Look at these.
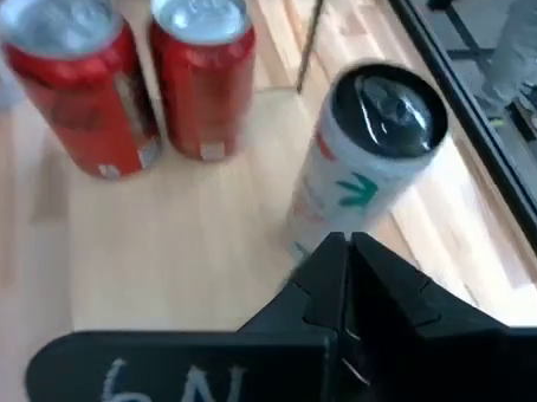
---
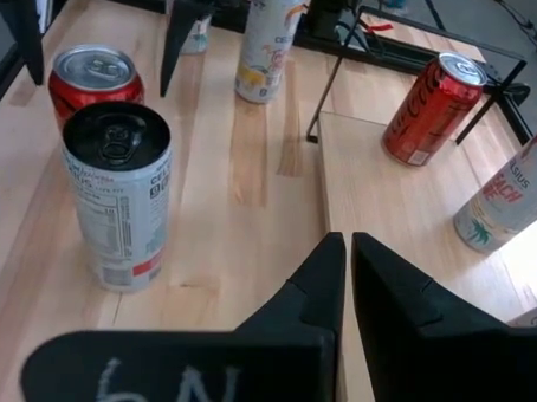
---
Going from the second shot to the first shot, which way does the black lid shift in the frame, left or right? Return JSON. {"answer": "right"}
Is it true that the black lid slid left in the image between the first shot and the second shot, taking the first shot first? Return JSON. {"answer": "yes"}
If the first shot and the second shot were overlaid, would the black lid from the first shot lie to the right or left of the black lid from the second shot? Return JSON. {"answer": "right"}
